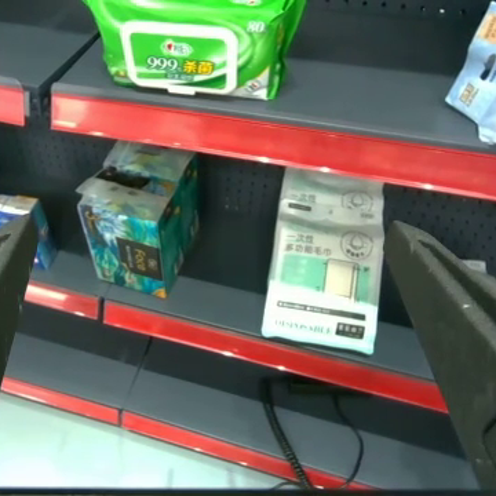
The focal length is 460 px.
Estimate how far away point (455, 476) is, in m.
0.931
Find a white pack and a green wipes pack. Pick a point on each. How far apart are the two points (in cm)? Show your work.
White pack: pixel (329, 255), depth ≈ 71.4 cm
Green wipes pack: pixel (188, 48), depth ≈ 42.8 cm
Difference across the image ≈ 29.9 cm
Depth difference = 71.4 − 42.8 = 28.6 cm
Distance = √(difference across the image² + depth difference²) = √(29.9² + 28.6²) = 41.4 cm
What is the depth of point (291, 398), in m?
1.019
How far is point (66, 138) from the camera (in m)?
0.826
